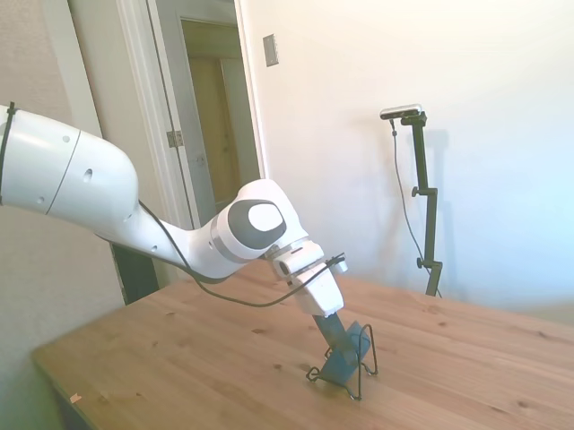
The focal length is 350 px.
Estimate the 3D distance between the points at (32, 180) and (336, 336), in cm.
45.8
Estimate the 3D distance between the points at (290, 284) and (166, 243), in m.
0.216
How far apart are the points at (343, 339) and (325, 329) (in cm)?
7.3
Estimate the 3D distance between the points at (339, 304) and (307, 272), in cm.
6.6
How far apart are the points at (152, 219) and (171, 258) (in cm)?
6.8
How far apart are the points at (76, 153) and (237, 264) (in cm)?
27.3
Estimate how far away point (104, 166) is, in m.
0.404
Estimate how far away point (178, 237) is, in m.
0.576
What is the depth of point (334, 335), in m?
0.562
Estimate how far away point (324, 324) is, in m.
0.635
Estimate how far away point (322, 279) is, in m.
0.529
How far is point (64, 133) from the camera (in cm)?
39.1
